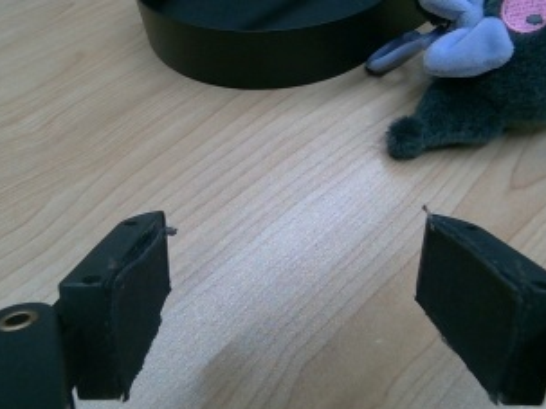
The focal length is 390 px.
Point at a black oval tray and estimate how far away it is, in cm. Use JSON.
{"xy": [267, 44], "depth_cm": 17.8}
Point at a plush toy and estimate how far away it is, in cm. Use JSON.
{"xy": [527, 58], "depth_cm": 13.8}
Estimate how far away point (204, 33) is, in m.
0.18
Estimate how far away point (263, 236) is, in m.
0.15
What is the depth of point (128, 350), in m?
0.07
